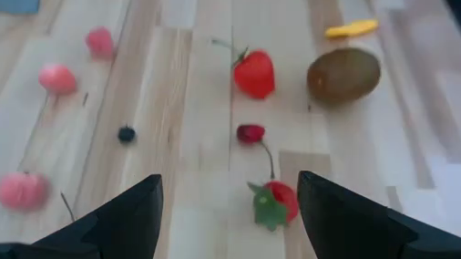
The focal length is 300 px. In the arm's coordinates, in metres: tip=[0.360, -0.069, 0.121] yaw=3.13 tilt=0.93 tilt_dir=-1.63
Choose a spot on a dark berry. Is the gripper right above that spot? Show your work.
Dark berry: pixel (127, 134)
Where the gripper would land: (204, 255)
Error right in the picture ≈ -0.068 m
Error up in the picture ≈ 0.095 m
Picture right, in the arm's axes = (cos(yaw), sin(yaw)) = (cos(3.13), sin(3.13)) = (-1.000, 0.012)
Picture up, in the arm's axes = (-sin(yaw), cos(yaw)) = (-0.012, -1.000)
Move = error right · picture right + error up · picture up = -0.068 · (-1.000, 0.012) + 0.095 · (-0.012, -1.000) = (0.067, -0.096) m
New position = tip + move = (0.360, -0.069) + (0.067, -0.096) = (0.427, -0.165) m
Distance to move = √(0.067² + (-0.096)²) = 0.117 m
Lined up (within 0.02 m)? 0.117 ≥ 0.02, so no
